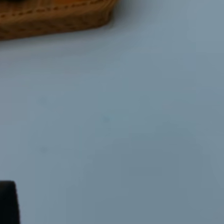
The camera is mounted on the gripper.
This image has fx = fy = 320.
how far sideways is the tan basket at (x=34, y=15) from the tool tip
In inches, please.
left by 4.7 in
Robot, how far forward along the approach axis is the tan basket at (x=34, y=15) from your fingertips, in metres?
0.359 m
